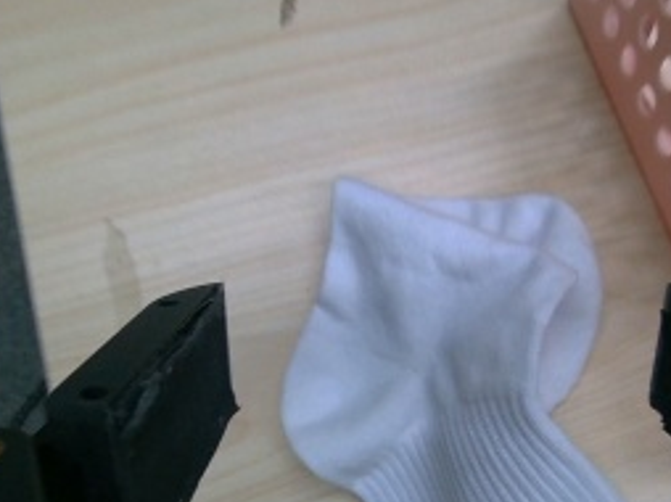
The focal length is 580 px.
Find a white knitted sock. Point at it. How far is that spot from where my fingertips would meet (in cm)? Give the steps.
Where the fingertips would meet: pixel (442, 326), depth ≈ 11.4 cm
White knitted sock: pixel (445, 339), depth ≈ 17.6 cm
Ahead = object depth - fingertip depth = 17.6 - 11.4 = 6.2 cm
Right of the fingertips ≈ 0.6 cm
Down from the fingertips ≈ 0.8 cm
Straight-line distance = √(ahead² + right² + down²) = √(6.2² + 0.6² + 0.8²) = 6.3 cm
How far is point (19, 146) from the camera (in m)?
0.205
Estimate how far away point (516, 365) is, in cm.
15.0
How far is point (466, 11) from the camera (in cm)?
21.8
